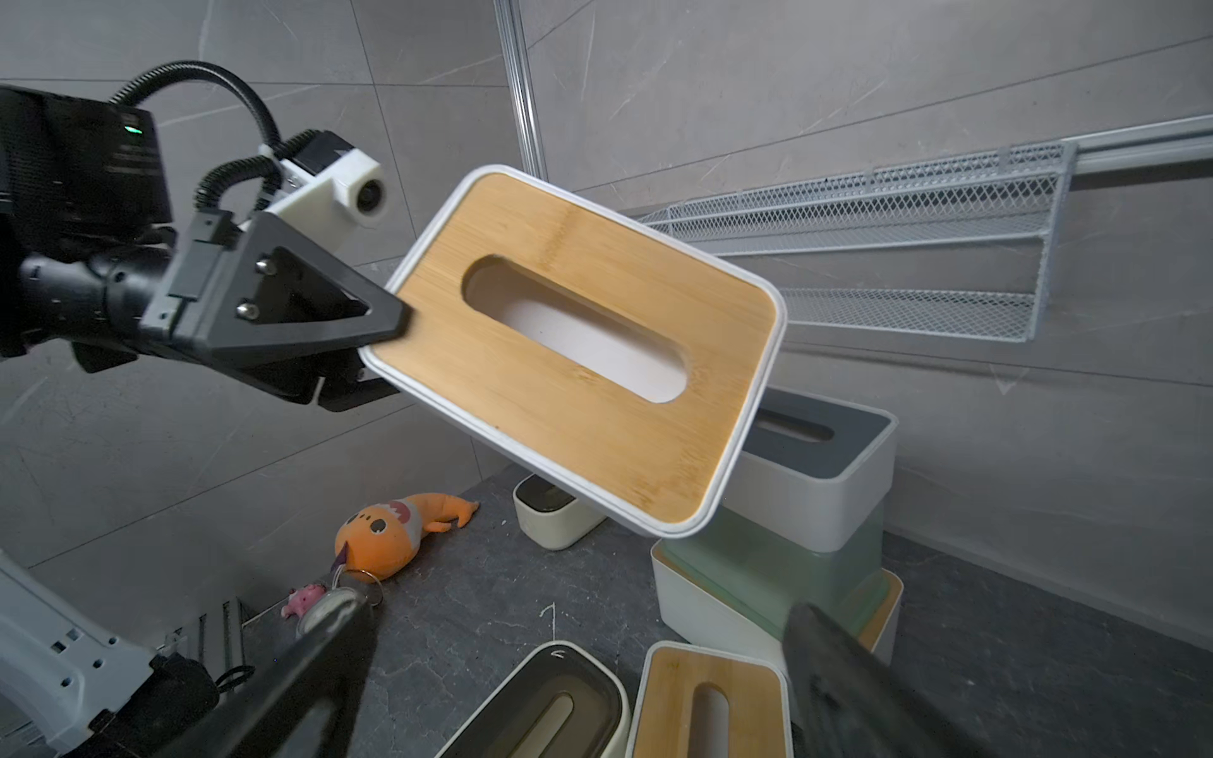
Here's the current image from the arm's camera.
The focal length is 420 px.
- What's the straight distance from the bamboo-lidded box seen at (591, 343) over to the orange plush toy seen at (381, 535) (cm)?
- 55.6 centimeters
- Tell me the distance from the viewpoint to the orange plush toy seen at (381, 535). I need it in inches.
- 24.4 inches
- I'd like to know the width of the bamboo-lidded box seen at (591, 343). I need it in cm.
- 12.1 centimeters
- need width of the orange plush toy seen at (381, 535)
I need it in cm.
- 8.3 centimeters
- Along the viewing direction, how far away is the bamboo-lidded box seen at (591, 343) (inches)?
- 8.2 inches
